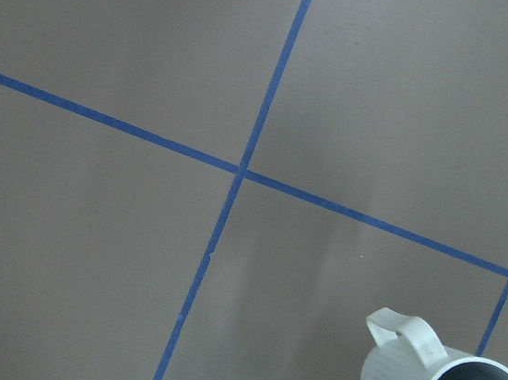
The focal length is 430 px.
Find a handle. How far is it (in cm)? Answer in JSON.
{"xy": [386, 323], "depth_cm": 30.8}
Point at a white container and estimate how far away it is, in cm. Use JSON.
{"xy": [408, 364], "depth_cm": 28.6}
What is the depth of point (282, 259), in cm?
51.0
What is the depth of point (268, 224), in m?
0.502
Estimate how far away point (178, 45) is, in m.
0.464
